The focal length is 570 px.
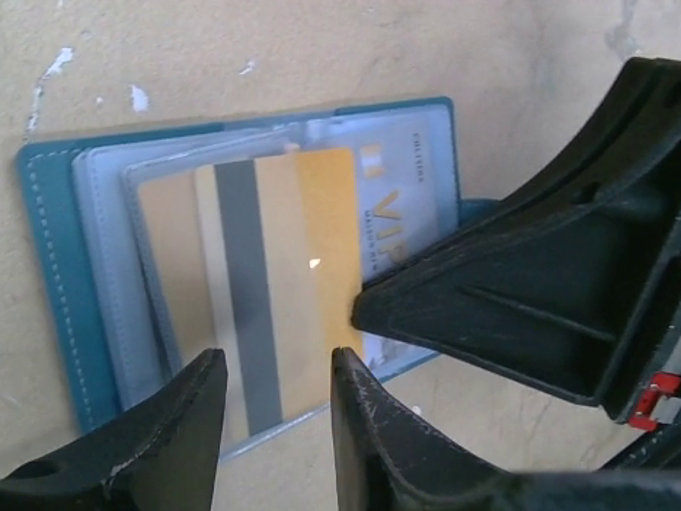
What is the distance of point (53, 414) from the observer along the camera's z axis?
149 mm

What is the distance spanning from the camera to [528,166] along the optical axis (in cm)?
27.2

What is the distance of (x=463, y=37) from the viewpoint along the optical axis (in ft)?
0.771

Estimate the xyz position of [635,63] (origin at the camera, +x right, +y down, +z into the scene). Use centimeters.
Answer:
(9.0, -5.9, 17.8)

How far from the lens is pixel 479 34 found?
9.47 inches

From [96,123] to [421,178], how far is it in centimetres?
11.3

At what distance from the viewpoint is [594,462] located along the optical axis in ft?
1.134

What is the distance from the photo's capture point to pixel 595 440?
344 millimetres

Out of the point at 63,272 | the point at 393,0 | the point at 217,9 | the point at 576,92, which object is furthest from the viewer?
the point at 576,92

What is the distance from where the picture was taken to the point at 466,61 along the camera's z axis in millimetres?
237

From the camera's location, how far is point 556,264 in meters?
0.176

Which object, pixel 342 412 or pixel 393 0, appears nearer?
pixel 342 412

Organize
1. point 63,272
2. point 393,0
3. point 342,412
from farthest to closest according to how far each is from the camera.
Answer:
point 393,0 → point 63,272 → point 342,412

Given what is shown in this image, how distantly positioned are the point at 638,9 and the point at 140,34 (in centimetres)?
28.4

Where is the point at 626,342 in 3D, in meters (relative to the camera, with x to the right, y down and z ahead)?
(0.083, 0.026, 0.168)

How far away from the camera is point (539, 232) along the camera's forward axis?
169mm

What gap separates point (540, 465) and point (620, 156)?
0.206 meters

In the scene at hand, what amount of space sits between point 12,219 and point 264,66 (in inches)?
3.45

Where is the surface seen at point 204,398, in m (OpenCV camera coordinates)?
(-0.027, 0.028, 0.110)

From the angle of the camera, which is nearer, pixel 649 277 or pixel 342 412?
pixel 342 412

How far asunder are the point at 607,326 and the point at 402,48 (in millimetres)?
122

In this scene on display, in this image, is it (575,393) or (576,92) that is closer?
(575,393)

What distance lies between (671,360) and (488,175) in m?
0.116
